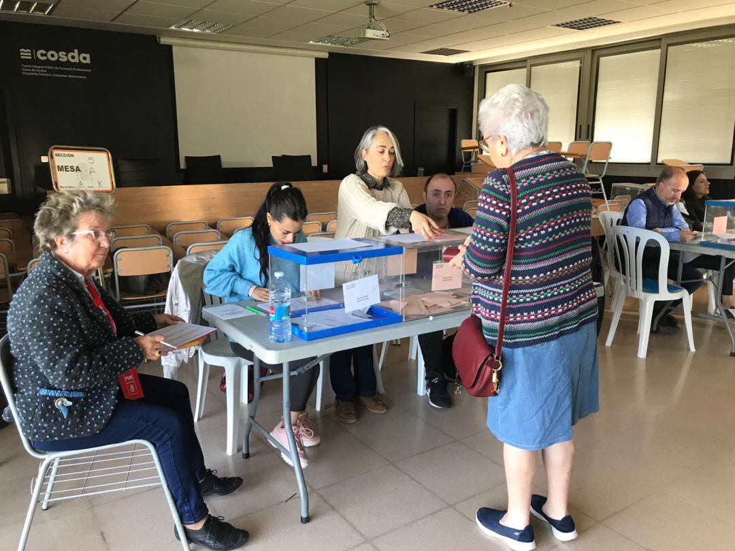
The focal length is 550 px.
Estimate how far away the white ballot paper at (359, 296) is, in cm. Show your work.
Opposite edges: (342, 293), (379, 293)
Actual size ~ 12.9 cm
Size in pixels = 379 - 342 = 37 px
Distance = focal length * actual size / size in pixels = 550 * 12.9 / 37 = 191.8 cm
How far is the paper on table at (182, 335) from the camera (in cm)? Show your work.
Opposite edges: (147, 334), (216, 330)
Actual size ~ 23.1 cm
Size in pixels = sqrt((216 - 147)**2 + (334 - 330)**2) = 69 px
Distance = focal length * actual size / size in pixels = 550 * 23.1 / 69 = 184.1 cm
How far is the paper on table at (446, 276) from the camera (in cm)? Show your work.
Opposite edges: (432, 276), (462, 276)
Actual size ~ 12.0 cm
Size in pixels = 462 - 432 = 30 px
Distance = focal length * actual size / size in pixels = 550 * 12.0 / 30 = 220.0 cm
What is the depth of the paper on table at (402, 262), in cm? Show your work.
Opposite edges: (387, 261), (416, 261)
Actual size ~ 11.1 cm
Size in pixels = 416 - 387 = 29 px
Distance = focal length * actual size / size in pixels = 550 * 11.1 / 29 = 210.5 cm
